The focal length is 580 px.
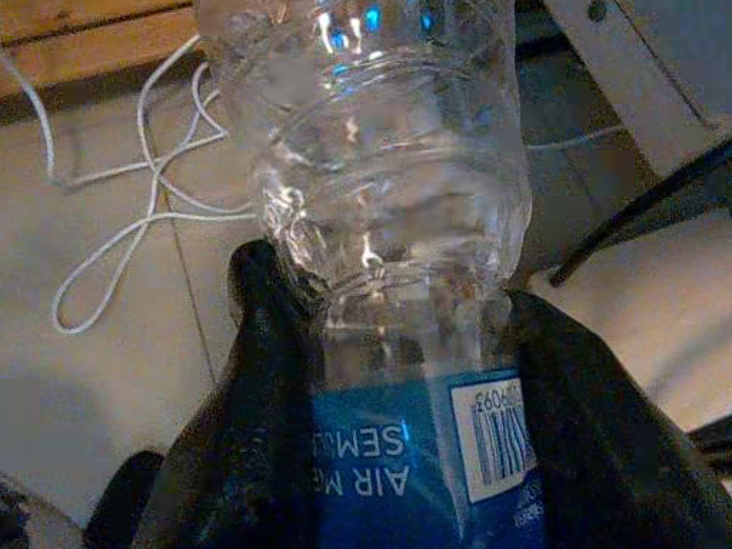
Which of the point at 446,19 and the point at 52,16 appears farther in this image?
the point at 52,16

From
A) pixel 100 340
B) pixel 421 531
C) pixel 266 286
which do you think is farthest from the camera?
pixel 100 340

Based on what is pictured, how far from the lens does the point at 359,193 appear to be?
0.08m

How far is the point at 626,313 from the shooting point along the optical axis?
0.67m

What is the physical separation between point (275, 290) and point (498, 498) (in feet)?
0.13

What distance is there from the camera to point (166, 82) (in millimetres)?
778

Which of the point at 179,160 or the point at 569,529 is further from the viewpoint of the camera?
the point at 179,160

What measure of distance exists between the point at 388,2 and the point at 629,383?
64 millimetres

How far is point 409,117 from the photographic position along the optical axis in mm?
84

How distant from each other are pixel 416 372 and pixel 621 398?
25mm

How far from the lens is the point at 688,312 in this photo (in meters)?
0.67

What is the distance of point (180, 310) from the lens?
0.67 m

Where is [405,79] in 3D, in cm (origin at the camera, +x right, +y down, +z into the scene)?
(0.6, -2.9, 8.6)

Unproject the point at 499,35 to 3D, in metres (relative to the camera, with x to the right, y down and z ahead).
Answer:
(0.023, -0.040, 0.096)

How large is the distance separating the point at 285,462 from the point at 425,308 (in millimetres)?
25

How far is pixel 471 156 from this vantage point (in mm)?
84

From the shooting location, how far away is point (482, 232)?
0.08 m
